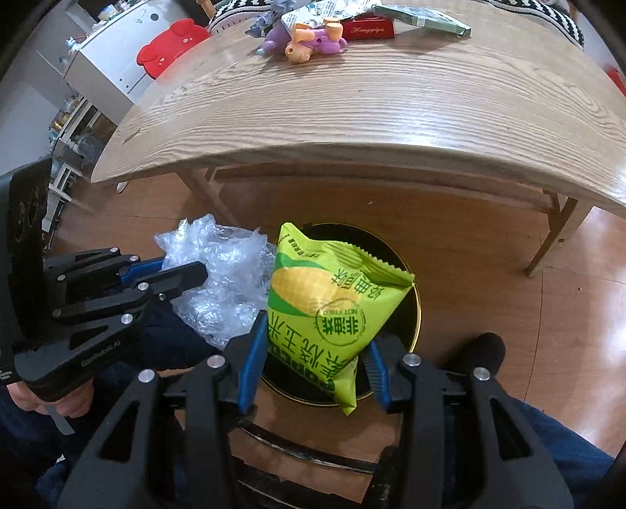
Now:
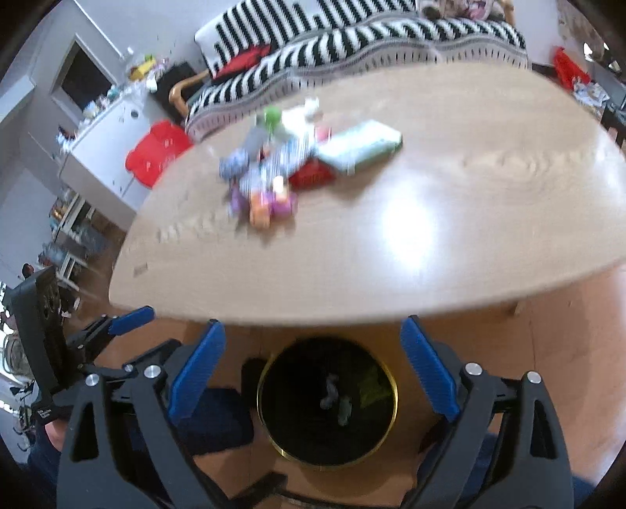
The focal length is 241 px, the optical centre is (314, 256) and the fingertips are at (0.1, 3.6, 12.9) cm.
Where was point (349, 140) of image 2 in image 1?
[415, 10]
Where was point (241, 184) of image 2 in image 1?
[285, 17]
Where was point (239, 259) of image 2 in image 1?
[261, 94]
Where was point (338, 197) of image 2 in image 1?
[399, 48]
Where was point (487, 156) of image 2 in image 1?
[555, 76]
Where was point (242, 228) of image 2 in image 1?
[271, 70]
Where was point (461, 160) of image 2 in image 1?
[531, 65]
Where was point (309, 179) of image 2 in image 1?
[366, 28]
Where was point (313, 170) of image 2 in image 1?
[372, 18]
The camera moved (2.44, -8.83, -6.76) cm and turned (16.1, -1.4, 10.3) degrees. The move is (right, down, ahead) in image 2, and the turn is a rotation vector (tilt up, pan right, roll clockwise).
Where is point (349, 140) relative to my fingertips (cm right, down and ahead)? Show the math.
In image 1: (415, 10)
Lens distortion: too large to triangulate
Depth by eye: about 26.6 cm
Right of the camera: about 4.3 cm
Down from the camera: about -14.1 cm
From the fingertips = (right, down, depth) - fingertips = (4.3, -14.1, 26.6) - (0.1, 3.6, 12.9) = (4.2, -17.7, 13.7) cm
Is that point where the fingertips would close? no
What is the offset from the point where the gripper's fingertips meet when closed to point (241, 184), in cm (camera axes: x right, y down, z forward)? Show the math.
In image 1: (285, 17)
Lens distortion: too large to triangulate
Depth by eye: about 27.2 cm
Right of the camera: about -8.7 cm
Down from the camera: about -8.7 cm
From the fingertips = (right, down, depth) - fingertips = (-8.7, -8.7, 27.2) - (0.1, 3.6, 12.9) = (-8.8, -12.3, 14.3) cm
Is that point where the fingertips would close? no
